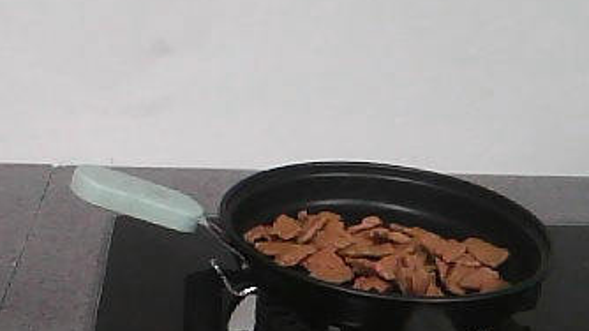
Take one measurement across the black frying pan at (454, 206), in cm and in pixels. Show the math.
Actual size ≈ 18.6 cm
Edges: (149, 221), (546, 270)
Size in the image = √((546 - 149)² + (270 - 221)²) = 400 px
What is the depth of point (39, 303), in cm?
53.7
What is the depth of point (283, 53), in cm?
69.0
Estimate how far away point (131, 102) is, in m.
0.710
